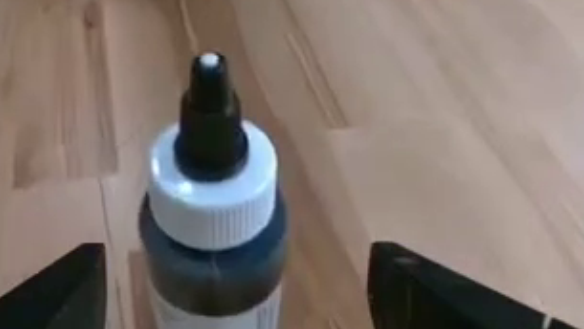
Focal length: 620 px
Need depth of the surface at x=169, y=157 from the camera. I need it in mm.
124 mm or so.
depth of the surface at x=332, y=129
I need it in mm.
Roughly 271 mm.
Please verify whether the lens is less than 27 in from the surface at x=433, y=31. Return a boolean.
True
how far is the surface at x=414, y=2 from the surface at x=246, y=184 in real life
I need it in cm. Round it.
About 24 cm.
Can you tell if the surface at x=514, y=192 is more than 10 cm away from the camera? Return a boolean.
True
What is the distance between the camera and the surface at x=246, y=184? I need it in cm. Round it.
12 cm, roughly.
